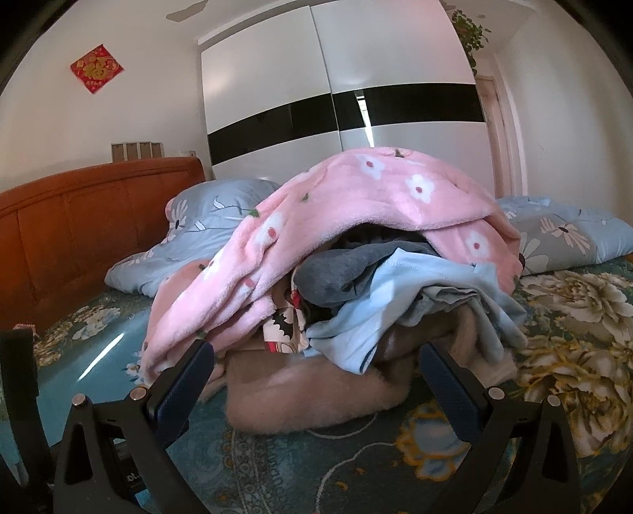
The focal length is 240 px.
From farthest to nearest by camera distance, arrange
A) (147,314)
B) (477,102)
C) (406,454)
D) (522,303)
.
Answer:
(477,102) → (147,314) → (522,303) → (406,454)

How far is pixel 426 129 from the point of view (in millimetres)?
1236

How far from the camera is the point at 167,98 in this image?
1.197 meters

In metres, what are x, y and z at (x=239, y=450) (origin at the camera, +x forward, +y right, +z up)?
(0.156, -0.064, -0.150)

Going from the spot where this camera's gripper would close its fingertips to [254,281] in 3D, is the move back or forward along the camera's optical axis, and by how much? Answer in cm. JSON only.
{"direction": "forward", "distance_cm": 3.3}

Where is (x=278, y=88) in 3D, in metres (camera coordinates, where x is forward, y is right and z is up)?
(1.356, -0.267, 1.310)

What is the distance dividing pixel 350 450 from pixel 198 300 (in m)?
0.160

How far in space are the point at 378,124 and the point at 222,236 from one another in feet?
3.986

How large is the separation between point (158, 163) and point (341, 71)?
4.298 feet

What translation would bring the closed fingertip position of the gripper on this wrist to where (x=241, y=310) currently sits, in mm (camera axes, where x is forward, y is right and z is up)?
(46, -57, 8)

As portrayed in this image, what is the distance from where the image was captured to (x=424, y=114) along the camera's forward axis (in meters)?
1.196

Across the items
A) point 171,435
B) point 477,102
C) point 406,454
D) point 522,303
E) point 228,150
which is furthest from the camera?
point 228,150

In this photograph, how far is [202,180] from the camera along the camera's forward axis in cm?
147.2

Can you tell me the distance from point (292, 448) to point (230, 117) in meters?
2.029

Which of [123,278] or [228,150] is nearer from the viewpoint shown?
[123,278]

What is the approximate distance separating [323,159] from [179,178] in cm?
93.9

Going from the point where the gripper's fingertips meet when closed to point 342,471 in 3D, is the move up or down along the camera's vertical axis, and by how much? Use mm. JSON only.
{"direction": "down", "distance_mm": 106}

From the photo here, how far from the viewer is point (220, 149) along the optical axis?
165.6cm

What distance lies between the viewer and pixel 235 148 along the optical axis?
1.619 metres

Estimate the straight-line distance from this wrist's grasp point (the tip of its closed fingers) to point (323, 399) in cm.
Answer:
6.2

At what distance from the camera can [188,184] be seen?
133.4 centimetres

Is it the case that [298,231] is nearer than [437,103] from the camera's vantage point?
Yes

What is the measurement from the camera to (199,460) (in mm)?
144

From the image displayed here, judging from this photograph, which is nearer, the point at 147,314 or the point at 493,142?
the point at 147,314

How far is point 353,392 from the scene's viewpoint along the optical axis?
6.00 inches

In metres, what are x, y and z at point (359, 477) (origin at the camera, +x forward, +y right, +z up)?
(0.122, 0.031, -0.143)

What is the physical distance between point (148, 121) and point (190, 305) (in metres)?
1.714
